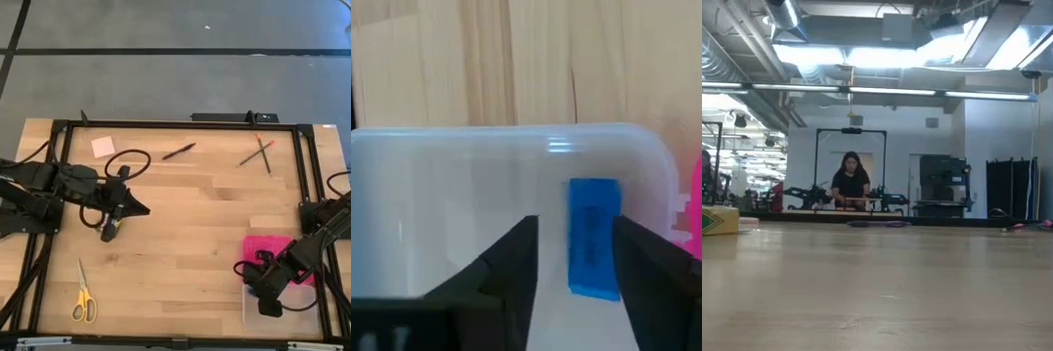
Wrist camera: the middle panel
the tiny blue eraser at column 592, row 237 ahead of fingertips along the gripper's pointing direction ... 0.6 cm
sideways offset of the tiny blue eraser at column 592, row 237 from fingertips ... 0.6 cm right
